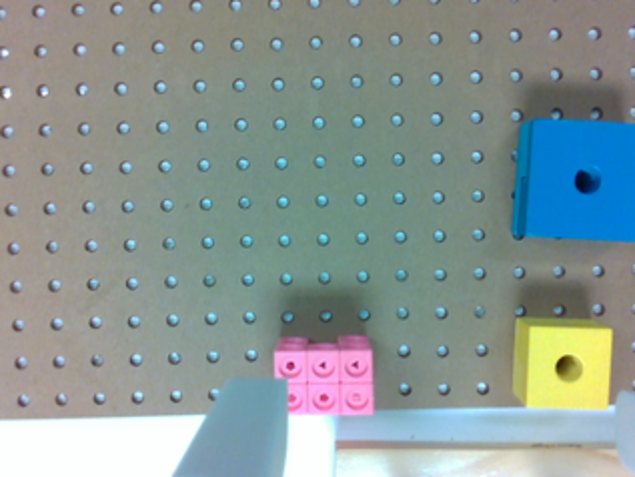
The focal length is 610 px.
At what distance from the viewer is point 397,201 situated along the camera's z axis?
0.398m

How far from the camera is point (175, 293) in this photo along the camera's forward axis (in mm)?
401

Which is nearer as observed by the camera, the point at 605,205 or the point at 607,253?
the point at 605,205

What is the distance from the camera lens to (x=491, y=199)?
397 mm

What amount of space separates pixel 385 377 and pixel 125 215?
199 millimetres

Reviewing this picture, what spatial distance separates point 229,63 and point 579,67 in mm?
223

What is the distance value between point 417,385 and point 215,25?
26.7 centimetres

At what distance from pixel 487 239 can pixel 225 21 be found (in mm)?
219

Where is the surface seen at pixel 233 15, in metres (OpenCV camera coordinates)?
(-0.053, -0.142, 0.393)

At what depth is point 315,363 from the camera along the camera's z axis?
36.2 cm

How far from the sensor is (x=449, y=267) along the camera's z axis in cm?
40.0

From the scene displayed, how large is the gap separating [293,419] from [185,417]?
0.232 feet

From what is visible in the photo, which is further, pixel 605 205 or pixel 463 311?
pixel 463 311

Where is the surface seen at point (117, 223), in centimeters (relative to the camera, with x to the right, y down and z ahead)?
(-12.9, -1.0, 39.9)

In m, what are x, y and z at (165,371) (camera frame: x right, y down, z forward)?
(-0.099, 0.087, 0.404)

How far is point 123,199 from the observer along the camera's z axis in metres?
0.398

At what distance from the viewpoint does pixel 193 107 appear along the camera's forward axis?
395mm

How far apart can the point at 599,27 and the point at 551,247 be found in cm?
14.3

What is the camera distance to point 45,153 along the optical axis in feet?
1.301

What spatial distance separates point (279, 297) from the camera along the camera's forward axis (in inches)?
15.78
